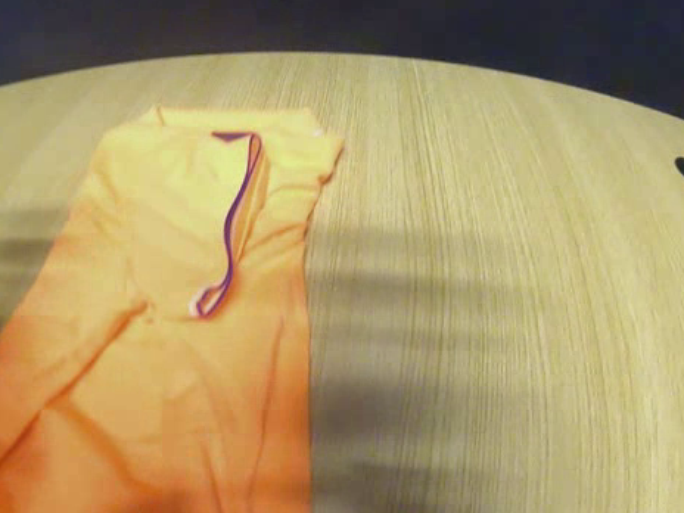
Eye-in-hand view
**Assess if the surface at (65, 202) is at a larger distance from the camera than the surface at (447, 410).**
yes

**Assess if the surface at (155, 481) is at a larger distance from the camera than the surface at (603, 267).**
no

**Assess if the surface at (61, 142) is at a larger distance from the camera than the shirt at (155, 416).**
yes

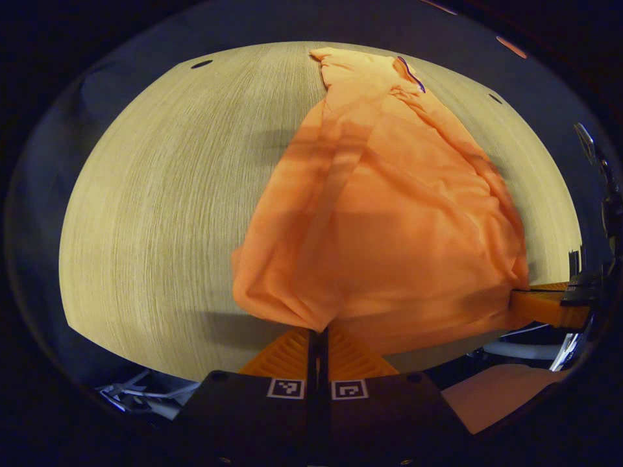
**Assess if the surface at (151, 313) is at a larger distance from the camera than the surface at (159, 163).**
no

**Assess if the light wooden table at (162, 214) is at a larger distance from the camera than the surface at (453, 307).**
yes

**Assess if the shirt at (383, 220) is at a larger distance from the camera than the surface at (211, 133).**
no

